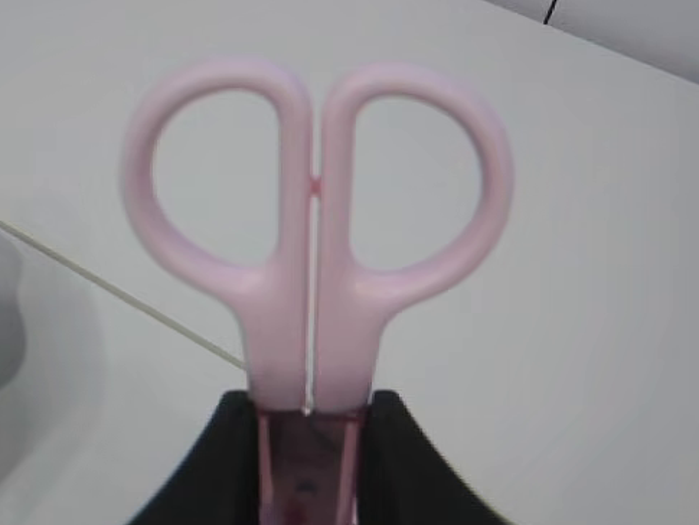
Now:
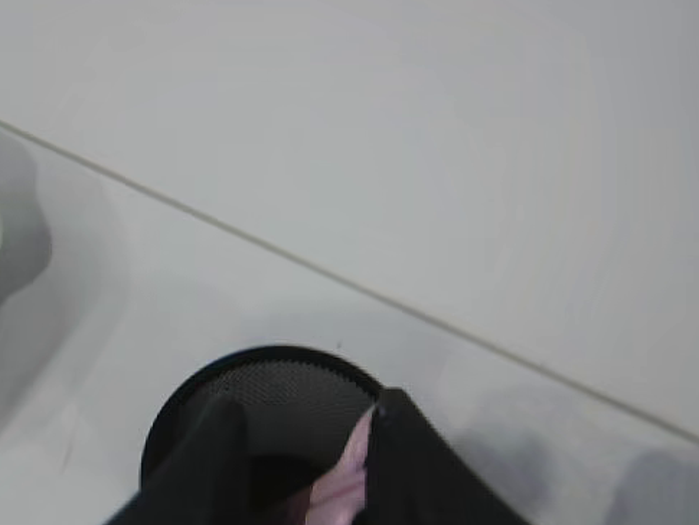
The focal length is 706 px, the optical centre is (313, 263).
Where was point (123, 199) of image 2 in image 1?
[109, 309]
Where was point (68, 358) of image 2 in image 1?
[24, 479]
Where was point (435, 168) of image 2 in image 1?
[434, 307]
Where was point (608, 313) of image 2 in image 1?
[612, 480]
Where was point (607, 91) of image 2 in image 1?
[606, 248]
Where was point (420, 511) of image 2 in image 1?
on the gripper
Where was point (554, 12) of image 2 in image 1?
[553, 168]
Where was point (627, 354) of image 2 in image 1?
out of view
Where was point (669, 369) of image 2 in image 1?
out of view
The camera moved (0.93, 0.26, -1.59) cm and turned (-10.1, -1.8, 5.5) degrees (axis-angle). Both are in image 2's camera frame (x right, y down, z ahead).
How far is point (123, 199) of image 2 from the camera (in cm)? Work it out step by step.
Match in image 1: (109, 309)
Lens distortion: small
Corrected for the turn = (109, 309) rotated by (10.1, 1.8, -5.5) degrees = (132, 203)
Parallax in x = 132 - 123 = 9 px, too small to triangulate
Depth ≈ 38.7 cm
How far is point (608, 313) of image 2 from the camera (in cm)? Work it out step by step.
Match in image 1: (612, 480)
Lens distortion: small
Corrected for the turn = (612, 480) rotated by (10.1, 1.8, -5.5) degrees = (641, 322)
Parallax in x = 641 - 608 = 33 px
Pixels from centre = 641 - 313 = 328 px
Depth = (focal length · move right - pixels from centre · move ahead) / parallax = (706 · 0.93 - 328 · (-1.59)) / 33 = (656.58 - (-521.52)) / 33 = 1178.1 / 33 = 35.7 cm
